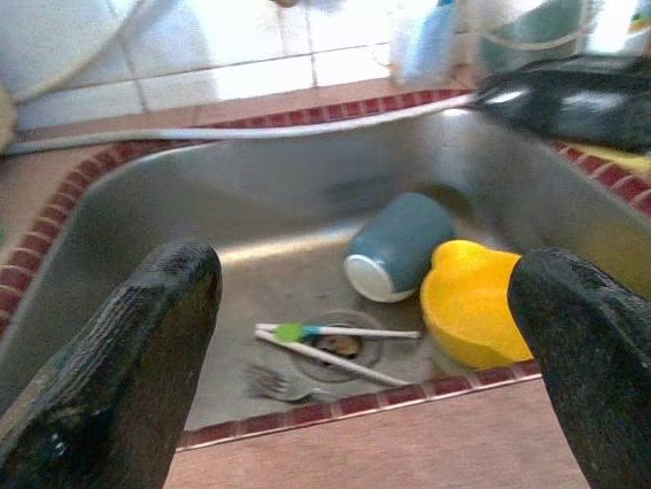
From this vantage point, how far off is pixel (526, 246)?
Depth: 43.6 cm.
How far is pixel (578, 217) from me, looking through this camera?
That's 35.5 cm.
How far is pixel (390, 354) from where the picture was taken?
It's 41.7 cm away.
